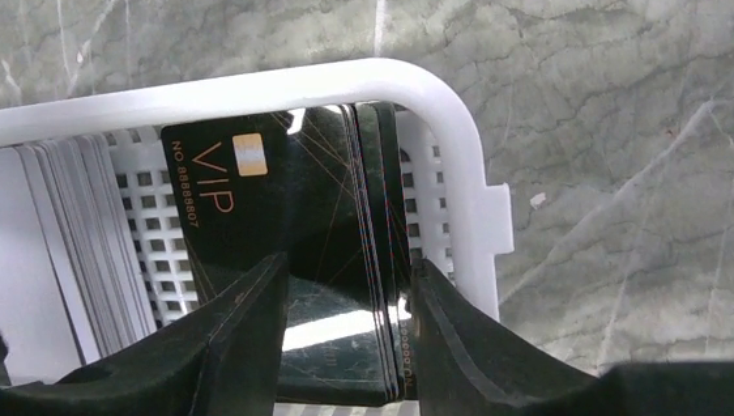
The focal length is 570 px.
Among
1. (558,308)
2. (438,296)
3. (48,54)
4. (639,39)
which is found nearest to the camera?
(438,296)

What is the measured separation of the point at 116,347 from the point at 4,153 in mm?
68

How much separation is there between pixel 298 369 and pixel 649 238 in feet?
0.335

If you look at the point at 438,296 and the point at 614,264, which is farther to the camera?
the point at 614,264

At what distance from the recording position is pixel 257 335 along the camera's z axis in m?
0.109

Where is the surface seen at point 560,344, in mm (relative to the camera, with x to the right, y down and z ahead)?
(56, 39, 163)

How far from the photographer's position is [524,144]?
15.0 centimetres

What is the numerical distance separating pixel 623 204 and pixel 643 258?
16mm

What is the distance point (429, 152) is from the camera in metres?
0.145

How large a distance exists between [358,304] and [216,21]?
3.59 inches

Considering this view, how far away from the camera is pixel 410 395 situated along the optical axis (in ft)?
0.526

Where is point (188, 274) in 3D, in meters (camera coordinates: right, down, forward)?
(-0.055, 0.020, 0.174)

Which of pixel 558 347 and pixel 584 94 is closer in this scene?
pixel 584 94

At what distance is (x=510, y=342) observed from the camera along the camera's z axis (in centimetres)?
8.9

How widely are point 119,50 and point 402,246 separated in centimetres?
10.9

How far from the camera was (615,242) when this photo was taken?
0.151 metres

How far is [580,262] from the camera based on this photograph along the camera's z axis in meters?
0.155

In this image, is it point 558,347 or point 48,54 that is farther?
point 48,54

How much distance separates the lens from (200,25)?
166 mm

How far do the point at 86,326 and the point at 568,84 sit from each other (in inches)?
6.31

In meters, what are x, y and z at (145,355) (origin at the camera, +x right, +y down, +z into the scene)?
(-0.033, 0.022, 0.084)

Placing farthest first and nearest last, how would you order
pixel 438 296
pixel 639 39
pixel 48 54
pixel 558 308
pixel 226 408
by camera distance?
pixel 48 54
pixel 558 308
pixel 639 39
pixel 438 296
pixel 226 408

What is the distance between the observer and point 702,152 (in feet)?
0.456
